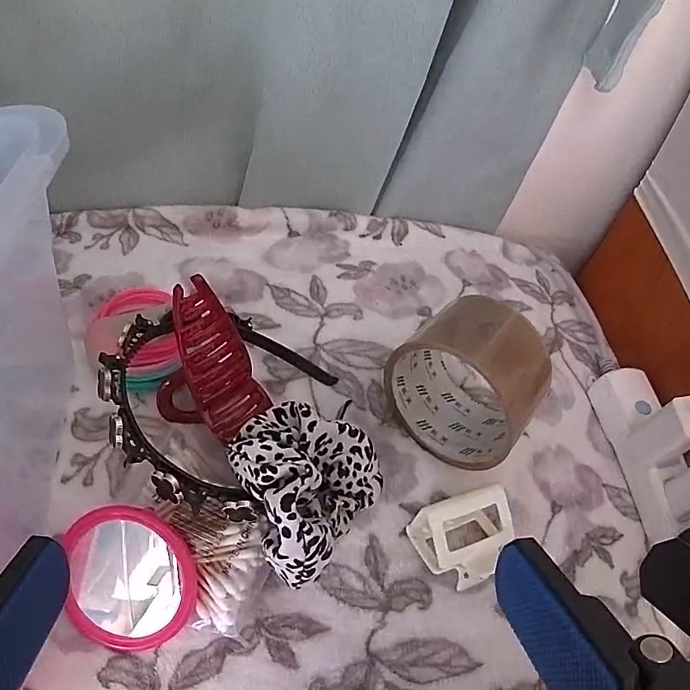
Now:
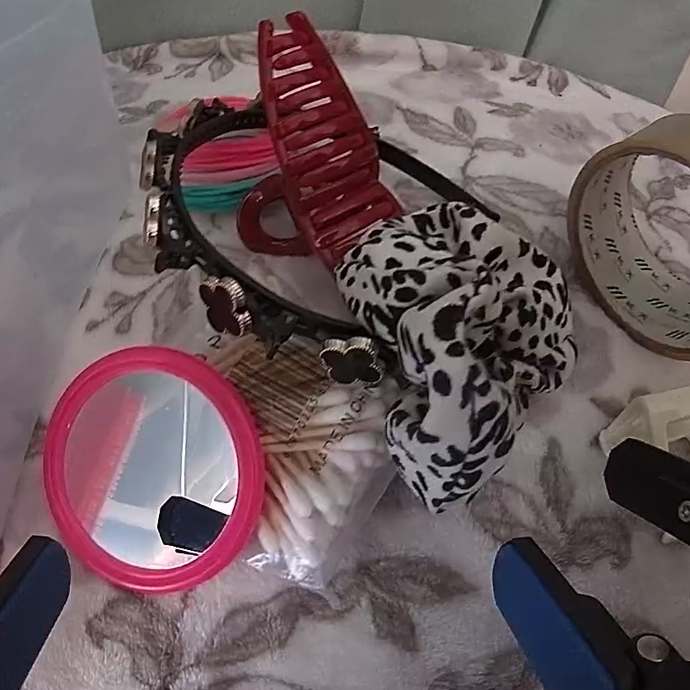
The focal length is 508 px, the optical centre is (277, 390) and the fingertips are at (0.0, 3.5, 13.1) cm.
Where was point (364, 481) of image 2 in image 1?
[253, 574]
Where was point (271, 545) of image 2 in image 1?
[204, 615]
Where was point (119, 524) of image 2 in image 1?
[111, 613]
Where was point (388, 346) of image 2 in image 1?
[259, 502]
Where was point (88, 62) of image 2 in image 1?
[45, 288]
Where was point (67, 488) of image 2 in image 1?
[74, 595]
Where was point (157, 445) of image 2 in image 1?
[129, 566]
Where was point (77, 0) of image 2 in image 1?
[39, 249]
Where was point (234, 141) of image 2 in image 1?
[152, 344]
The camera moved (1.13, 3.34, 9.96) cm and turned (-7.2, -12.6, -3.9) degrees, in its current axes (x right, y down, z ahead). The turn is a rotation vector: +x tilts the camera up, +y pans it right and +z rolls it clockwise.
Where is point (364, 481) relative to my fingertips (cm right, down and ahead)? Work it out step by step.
Same point in image 1: (253, 574)
Lens distortion: too large to triangulate
Depth by eye ≈ 13.6 cm
Right of the camera = (x - centre x) · depth / focal length = (364 - 277) · 13.6 / 508 = 2.3 cm
Down from the camera = (y - centre y) · depth / focal length = (481 - 390) · 13.6 / 508 = 2.4 cm
From the fingertips = (right, down, depth) - fingertips = (2.3, 2.4, 13.6) - (0.0, 3.5, 13.1) = (2.3, -1.1, 0.5) cm
Between the fingers? maybe
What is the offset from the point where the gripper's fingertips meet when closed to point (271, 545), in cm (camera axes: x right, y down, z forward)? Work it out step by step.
Same point in image 1: (204, 615)
Lens distortion: too large to triangulate
Depth by eye ≈ 13.8 cm
Right of the camera = (x - centre x) · depth / focal length = (271 - 277) · 13.8 / 508 = -0.2 cm
Down from the camera = (y - centre y) · depth / focal length = (545 - 390) · 13.8 / 508 = 4.2 cm
From the fingertips = (right, down, depth) - fingertips = (-0.2, 4.2, 13.8) - (0.0, 3.5, 13.1) = (-0.2, 0.7, 0.7) cm
Between the fingers? maybe
